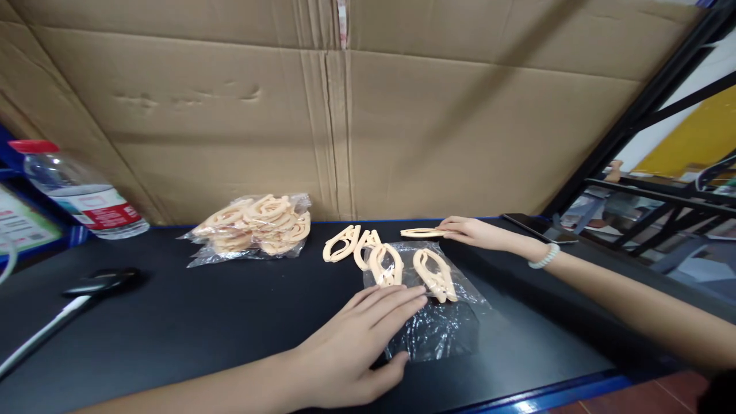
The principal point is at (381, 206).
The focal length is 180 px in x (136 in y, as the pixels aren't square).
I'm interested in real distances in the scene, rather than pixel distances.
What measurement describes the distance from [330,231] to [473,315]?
1.038 ft

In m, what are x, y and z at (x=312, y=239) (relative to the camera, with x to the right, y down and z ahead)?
(-0.145, 0.091, 0.385)

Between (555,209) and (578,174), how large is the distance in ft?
0.50

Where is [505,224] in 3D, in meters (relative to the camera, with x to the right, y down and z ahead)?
(0.369, 0.071, 0.544)

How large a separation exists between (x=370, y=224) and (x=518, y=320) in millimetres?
321

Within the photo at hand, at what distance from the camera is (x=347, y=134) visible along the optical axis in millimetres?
356

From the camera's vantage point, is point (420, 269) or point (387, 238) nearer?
point (420, 269)

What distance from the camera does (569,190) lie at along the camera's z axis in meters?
0.53

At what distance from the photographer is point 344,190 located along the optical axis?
0.43 m

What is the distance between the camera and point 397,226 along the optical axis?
440 mm

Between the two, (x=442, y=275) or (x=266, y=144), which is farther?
(x=266, y=144)

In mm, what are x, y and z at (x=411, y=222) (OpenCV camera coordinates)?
(74, 52, 446)

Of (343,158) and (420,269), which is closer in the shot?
(420,269)

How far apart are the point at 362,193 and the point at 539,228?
23.38 inches

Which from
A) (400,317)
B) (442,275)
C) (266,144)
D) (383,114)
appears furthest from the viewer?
(266,144)

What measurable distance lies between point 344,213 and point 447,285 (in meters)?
0.31

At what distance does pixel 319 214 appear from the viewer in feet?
1.56

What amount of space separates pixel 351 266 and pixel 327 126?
35.3cm

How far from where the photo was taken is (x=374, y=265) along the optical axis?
316 millimetres

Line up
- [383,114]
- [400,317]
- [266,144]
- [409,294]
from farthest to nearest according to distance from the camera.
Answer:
[266,144] > [383,114] > [409,294] > [400,317]

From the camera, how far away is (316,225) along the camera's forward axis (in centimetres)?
44.3

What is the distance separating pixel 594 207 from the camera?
66.09 inches

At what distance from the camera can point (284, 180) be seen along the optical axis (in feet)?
1.38
